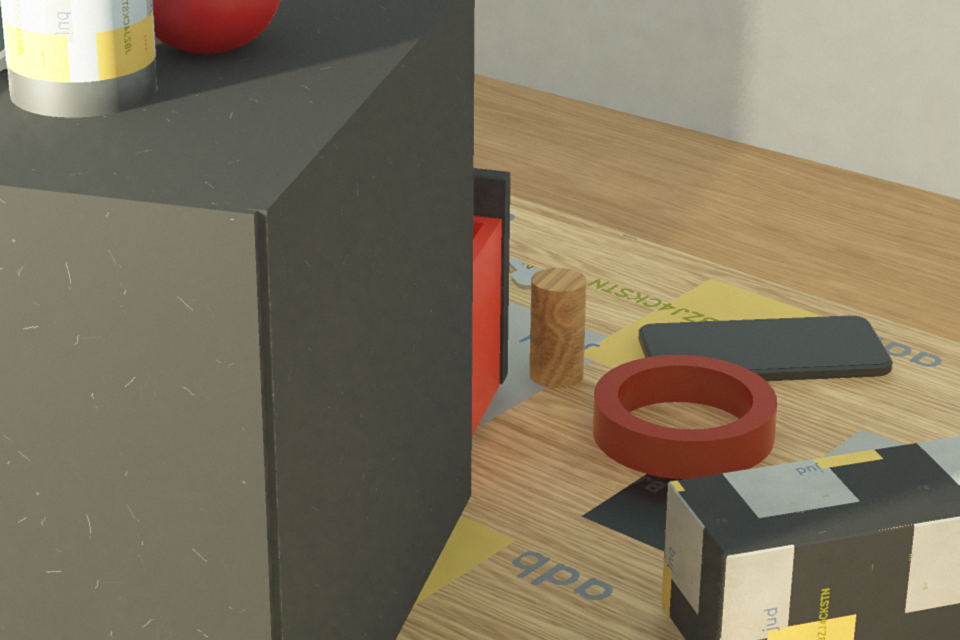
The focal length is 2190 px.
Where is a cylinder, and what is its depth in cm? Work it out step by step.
Position in the image: (557, 327)
Edges: (556, 387), (559, 268)
Span in the image = √((559 - 556)² + (387 - 268)²) = 119 px
Actual span ≈ 7.0 cm
Depth = focal length × actual span / span in the image = 2190 × 7.0 / 119 = 128.8 cm
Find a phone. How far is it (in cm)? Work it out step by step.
Position in the image: (777, 346)
Edges: (644, 354), (883, 345)
Span in the image = √((883 - 644)² + (354 - 345)²) = 239 px
Actual span ≈ 14.7 cm
Depth = focal length × actual span / span in the image = 2190 × 14.7 / 239 = 134.7 cm
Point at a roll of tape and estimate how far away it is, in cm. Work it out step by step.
Position in the image: (677, 444)
Edges: (593, 417), (776, 417)
Span in the image = 776 - 593 = 183 px
Actual span ≈ 10.1 cm
Depth = focal length × actual span / span in the image = 2190 × 10.1 / 183 = 120.9 cm
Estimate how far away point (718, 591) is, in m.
1.005
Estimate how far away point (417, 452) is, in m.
1.052
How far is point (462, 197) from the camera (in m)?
1.078
